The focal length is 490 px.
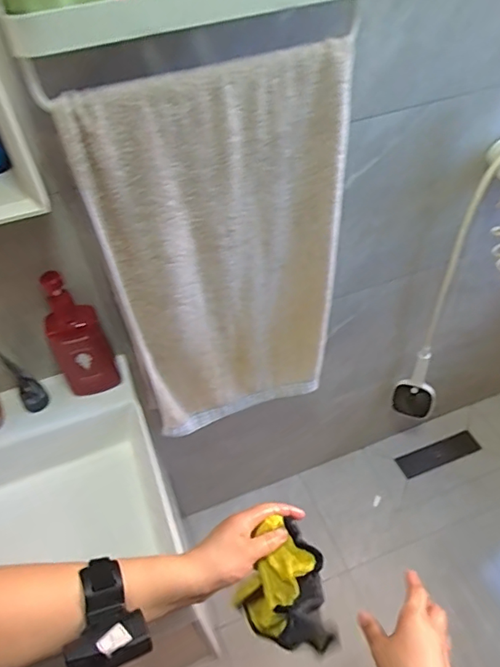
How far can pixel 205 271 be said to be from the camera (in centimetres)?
77.3

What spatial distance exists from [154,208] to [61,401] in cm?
48.2

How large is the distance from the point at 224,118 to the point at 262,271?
0.264 metres

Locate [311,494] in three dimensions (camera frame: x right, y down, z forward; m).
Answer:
(0.206, 0.540, 1.647)

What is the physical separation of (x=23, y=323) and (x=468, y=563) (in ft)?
4.685

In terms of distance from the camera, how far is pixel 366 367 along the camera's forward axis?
1.347 metres

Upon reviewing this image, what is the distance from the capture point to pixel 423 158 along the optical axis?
3.023 ft

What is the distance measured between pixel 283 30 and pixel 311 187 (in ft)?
0.686

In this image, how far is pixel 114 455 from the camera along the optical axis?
959mm

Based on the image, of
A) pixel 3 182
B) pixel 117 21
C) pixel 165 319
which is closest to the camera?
pixel 117 21

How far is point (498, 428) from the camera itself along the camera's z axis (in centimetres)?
174.5

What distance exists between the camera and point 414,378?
1.437 m

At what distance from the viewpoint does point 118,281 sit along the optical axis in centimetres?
73.5

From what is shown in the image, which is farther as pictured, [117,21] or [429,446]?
[429,446]

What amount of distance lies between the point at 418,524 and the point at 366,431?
0.322m

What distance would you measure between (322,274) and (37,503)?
2.268 ft

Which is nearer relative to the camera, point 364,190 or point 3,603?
point 3,603

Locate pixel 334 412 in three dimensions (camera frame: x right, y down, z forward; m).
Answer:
(0.248, 0.231, 1.446)

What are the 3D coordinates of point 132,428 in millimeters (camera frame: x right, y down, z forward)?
(-227, 182, 945)

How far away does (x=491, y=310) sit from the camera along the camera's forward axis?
138.5 centimetres

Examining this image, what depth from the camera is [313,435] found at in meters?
1.516

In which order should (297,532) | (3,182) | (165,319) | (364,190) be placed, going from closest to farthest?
1. (297,532)
2. (3,182)
3. (165,319)
4. (364,190)
